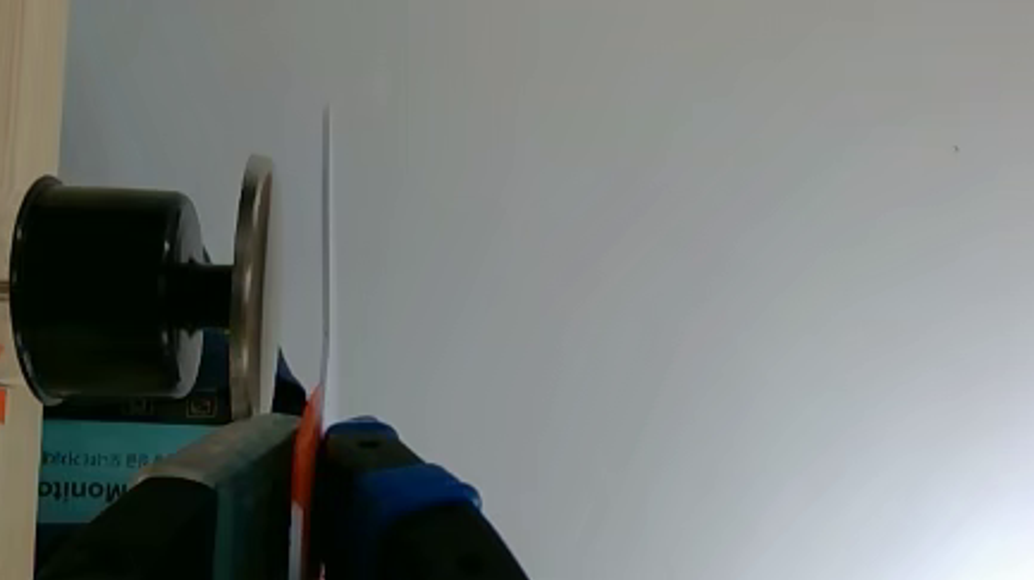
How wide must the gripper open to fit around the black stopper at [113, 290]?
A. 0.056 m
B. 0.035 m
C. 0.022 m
B.
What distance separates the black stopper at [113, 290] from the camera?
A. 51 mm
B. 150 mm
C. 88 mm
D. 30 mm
B.
